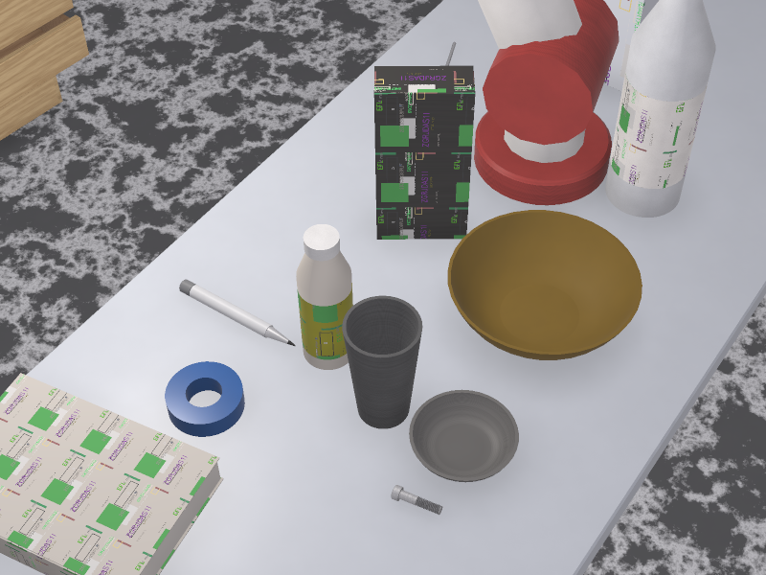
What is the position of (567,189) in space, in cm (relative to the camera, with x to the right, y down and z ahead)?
(18.4, -9.8, 121.5)

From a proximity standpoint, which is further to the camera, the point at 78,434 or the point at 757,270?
the point at 757,270

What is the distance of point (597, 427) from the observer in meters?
1.053

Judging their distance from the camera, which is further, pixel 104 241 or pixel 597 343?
pixel 104 241

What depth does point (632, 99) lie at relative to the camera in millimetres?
1131

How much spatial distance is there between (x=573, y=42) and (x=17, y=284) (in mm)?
1178

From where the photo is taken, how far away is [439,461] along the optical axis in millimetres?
1026

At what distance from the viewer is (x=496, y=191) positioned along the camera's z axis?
1.242 m

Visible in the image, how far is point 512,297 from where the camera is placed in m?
1.147

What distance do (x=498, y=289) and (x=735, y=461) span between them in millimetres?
758

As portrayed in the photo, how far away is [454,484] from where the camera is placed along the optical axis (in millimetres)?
1016

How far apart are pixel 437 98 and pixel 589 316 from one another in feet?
0.815

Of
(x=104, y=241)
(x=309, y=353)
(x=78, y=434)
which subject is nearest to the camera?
(x=78, y=434)

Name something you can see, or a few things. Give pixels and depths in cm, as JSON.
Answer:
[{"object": "marker", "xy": [232, 311], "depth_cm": 112.8}]

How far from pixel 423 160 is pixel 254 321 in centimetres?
21.6

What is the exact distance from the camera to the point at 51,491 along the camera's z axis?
38.50 inches

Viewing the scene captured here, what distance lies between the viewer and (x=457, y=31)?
1.427 m

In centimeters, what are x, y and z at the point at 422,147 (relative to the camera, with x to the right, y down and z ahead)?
(3.6, -12.8, 111.2)
